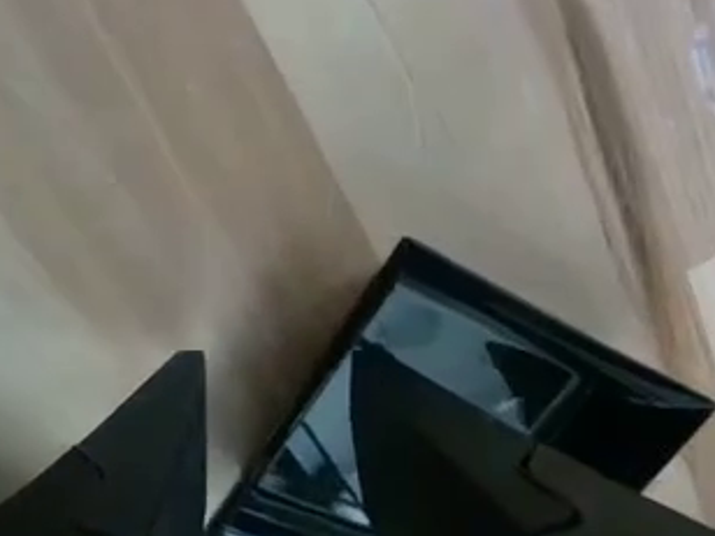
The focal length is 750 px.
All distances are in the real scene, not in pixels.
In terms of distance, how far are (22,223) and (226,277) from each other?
31 millimetres

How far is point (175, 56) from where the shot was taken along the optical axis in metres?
0.098

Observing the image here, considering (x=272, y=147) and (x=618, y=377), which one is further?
(x=618, y=377)

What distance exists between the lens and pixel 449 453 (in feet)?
0.249

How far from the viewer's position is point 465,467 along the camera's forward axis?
73 mm

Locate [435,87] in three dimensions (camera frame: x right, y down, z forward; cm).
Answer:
(1.0, -2.6, 11.0)

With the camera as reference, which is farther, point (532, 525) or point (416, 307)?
point (416, 307)

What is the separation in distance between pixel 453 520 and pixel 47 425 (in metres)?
0.071

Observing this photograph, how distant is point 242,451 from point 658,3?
0.303ft

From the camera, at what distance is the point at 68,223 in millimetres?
103

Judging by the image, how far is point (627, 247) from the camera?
13.0 cm

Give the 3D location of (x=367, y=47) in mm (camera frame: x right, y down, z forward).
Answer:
(1, -30, 105)

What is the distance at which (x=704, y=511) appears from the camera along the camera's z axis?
162 millimetres

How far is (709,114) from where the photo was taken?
0.406 feet

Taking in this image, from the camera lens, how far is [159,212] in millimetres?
106

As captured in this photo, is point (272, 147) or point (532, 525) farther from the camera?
point (272, 147)

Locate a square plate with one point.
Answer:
(432, 332)
